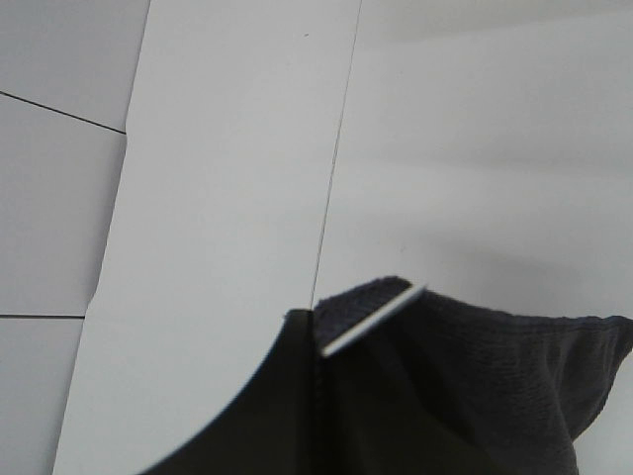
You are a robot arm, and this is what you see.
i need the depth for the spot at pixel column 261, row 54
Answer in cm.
82.2 centimetres.
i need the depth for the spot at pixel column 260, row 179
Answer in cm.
77.3 centimetres.
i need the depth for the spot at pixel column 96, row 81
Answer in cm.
102.1 centimetres.
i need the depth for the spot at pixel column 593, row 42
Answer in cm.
49.4 centimetres.
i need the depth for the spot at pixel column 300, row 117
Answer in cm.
74.0 centimetres.
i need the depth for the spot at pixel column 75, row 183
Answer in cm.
99.1 centimetres.
